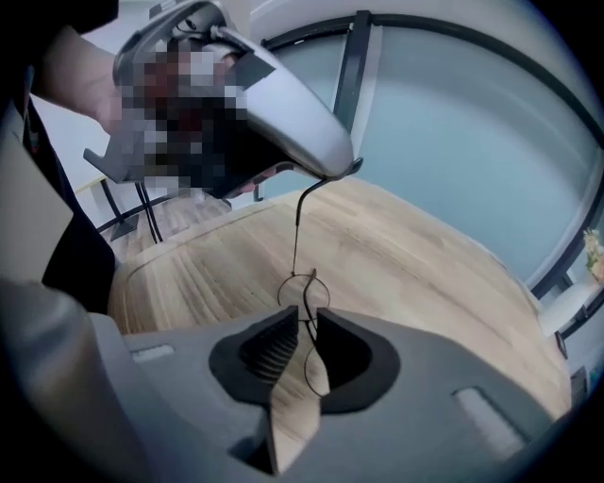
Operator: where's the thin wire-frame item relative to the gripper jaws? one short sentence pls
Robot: Its lower part is between the two black jaws of the gripper.
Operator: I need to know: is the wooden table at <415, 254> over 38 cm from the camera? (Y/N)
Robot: N
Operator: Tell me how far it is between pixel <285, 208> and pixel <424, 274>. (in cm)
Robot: Approx. 30.6 cm
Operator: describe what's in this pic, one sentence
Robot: A fisheye view from a grey gripper with black jaws at a thin wire-frame item, with a hand holding a grey and black device above a light wood surface and a dark-framed frosted panel behind.
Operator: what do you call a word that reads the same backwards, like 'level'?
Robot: A palindrome
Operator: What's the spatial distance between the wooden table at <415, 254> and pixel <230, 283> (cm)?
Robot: Approx. 33.3 cm
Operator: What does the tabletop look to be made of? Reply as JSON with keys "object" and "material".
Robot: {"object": "tabletop", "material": "wood"}
